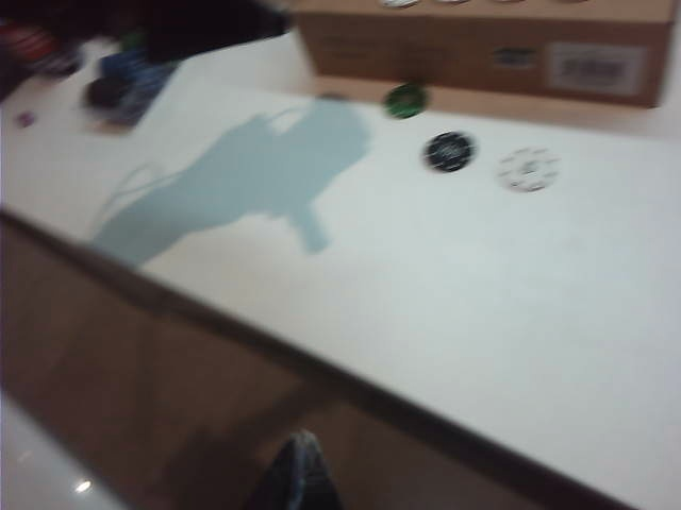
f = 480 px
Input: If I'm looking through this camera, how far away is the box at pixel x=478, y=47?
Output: About 36.1 cm.
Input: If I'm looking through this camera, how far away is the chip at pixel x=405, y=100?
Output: About 41.4 cm.
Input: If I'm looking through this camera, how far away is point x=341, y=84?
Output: About 45.2 cm.
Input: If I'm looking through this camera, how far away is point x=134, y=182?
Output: About 47.0 cm.
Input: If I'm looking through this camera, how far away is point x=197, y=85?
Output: About 52.1 cm.
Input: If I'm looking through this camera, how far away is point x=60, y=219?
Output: About 47.6 cm.
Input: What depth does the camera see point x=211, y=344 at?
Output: Approximately 116.1 cm.
